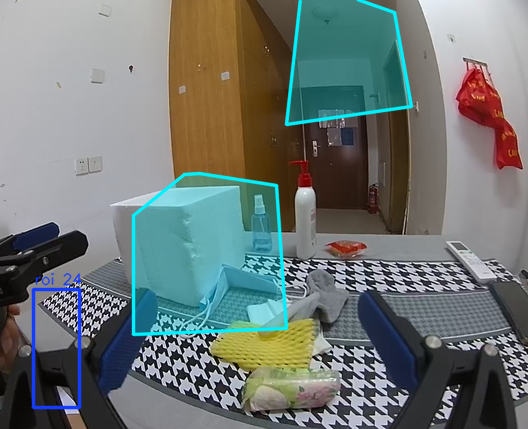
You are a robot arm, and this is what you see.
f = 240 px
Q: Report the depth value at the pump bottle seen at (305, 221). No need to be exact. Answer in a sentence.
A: The pump bottle seen at (305, 221) sits about 0.47 metres away.
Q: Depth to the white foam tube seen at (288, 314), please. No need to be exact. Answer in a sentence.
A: It's roughly 0.27 metres from the lens.
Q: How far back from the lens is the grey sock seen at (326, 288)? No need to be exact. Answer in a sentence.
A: The grey sock seen at (326, 288) sits about 0.35 metres away.
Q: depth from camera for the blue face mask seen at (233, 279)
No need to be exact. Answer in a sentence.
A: The depth is 0.39 metres.
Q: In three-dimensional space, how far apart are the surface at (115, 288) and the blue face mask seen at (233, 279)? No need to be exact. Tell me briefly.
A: 0.24 metres
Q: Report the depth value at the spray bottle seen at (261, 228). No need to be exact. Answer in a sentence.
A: I'd say 0.54 metres.
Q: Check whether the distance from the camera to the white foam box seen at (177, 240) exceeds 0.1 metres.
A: Yes.
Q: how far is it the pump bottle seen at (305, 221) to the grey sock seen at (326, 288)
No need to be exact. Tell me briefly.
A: Somewhere around 0.16 metres.
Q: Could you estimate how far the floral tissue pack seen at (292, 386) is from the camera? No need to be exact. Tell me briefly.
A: 0.17 metres from the camera.
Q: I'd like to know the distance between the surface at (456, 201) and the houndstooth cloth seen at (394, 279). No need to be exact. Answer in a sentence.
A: They're about 1.16 metres apart.
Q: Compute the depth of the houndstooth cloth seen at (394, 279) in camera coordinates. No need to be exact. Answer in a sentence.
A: The depth is 0.37 metres.
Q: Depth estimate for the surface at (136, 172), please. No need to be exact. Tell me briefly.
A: Close to 1.37 metres.
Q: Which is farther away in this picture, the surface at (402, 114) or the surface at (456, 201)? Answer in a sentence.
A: It's the surface at (402, 114).
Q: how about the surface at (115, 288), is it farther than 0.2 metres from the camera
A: Yes.
